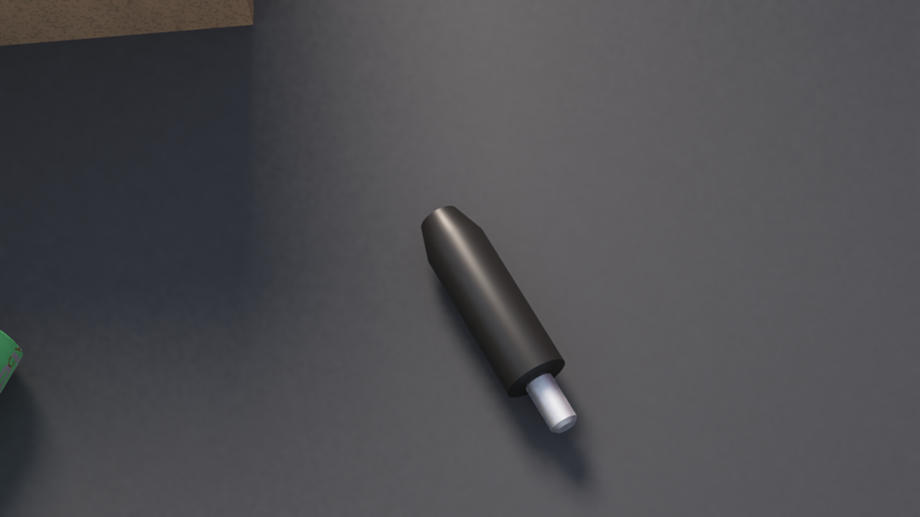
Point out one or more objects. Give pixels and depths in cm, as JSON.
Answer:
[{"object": "plug", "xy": [497, 313], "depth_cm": 25.8}]

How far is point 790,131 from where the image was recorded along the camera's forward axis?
0.287 meters

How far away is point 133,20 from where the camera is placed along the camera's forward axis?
0.299m

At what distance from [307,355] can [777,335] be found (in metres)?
0.091

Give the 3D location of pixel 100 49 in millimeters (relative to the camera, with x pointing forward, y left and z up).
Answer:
(302, 79, 46)

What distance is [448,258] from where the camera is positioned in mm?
264

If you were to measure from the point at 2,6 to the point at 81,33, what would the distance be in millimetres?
18

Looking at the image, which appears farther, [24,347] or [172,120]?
[172,120]

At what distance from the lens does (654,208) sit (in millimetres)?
280

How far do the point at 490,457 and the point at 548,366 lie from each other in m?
0.020

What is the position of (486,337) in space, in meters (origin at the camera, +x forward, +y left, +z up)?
(0.258, -0.005, -0.015)

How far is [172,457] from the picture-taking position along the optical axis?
26.1 cm

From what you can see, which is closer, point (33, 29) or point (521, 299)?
point (521, 299)

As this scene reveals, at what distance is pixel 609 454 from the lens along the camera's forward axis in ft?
0.845

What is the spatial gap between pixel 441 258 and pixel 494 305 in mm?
15

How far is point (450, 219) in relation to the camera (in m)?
0.268

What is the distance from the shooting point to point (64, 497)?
25.8cm
